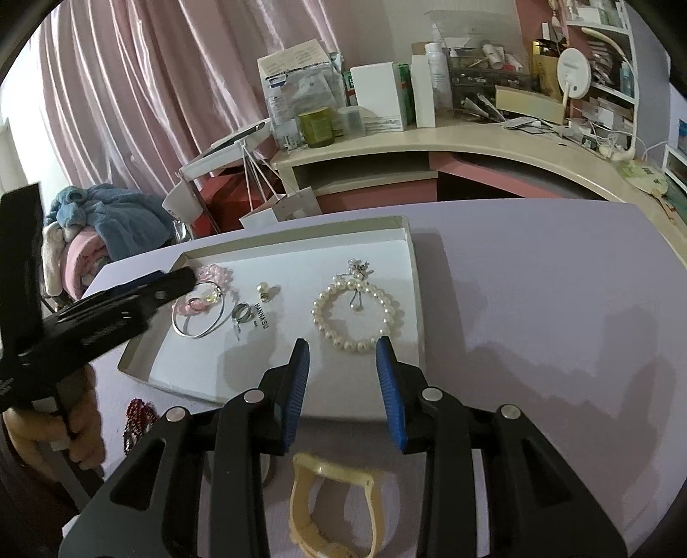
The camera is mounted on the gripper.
How distant is pixel (478, 471) from pixel (378, 292)? Measure in inches.

About 6.2 inches.

Give me the range from the camera to pixel (140, 350). Measure in inches.

It's roughly 9.0 inches from the lens.

how far away is pixel (478, 471) from the camera in this shot
Measure in inches.

Roughly 4.4 inches from the viewpoint.

distance from camera to pixel (378, 292)? Measure in inches.

8.6 inches or so.

What is the distance between the camera and pixel (174, 214)? Measure in inches.

23.0 inches from the camera.

